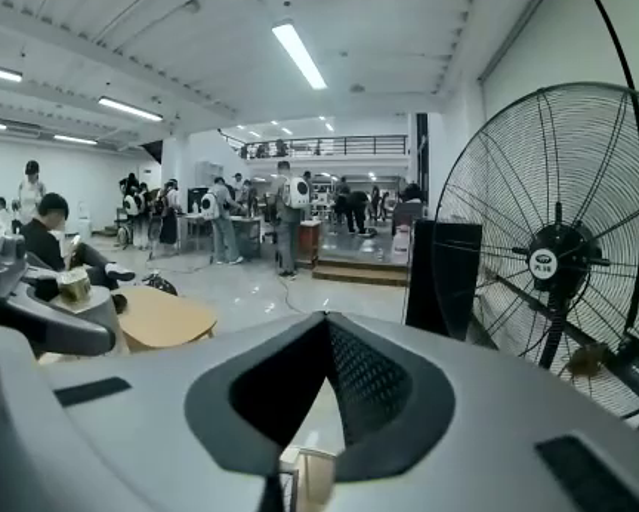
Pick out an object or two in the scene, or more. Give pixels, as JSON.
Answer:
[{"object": "large standing fan", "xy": [562, 256]}]

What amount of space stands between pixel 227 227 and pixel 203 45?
2.75 meters

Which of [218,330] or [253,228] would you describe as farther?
[253,228]

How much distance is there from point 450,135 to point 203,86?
3.83m

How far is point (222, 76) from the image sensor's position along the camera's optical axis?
241.3cm

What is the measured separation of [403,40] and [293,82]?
1709 mm

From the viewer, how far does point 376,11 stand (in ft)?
4.00

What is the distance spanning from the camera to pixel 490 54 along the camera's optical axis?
1194mm

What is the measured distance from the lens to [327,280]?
131.18 inches

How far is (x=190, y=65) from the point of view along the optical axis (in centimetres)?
206.9

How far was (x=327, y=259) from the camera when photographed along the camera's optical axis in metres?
3.65

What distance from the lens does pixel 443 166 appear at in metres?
3.02

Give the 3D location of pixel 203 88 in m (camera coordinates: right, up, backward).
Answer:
(-1.908, 2.560, -2.708)

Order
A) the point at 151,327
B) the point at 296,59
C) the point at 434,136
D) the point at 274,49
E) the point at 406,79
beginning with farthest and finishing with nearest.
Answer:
the point at 434,136 → the point at 406,79 → the point at 274,49 → the point at 296,59 → the point at 151,327

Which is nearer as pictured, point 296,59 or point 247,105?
point 296,59

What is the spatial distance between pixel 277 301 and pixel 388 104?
10.947 ft

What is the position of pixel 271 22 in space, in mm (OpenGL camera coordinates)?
(-510, 2206, -1430)

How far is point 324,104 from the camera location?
323.7 centimetres
